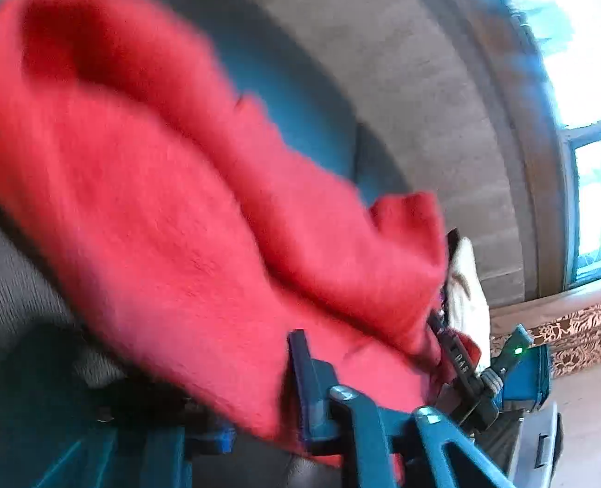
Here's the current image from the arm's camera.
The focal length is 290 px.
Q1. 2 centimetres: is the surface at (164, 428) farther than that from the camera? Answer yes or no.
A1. Yes.

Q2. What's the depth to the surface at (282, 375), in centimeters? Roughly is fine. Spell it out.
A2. Ten centimetres.

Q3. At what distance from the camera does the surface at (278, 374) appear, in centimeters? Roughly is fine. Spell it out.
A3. Ten centimetres.

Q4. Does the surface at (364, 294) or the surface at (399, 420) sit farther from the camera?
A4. The surface at (364, 294).

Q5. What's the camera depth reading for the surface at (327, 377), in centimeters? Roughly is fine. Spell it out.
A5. Nine centimetres.

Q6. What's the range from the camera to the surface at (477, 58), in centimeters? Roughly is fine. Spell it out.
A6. Forty-three centimetres.

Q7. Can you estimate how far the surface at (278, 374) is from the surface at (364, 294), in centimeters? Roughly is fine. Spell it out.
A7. Eight centimetres.

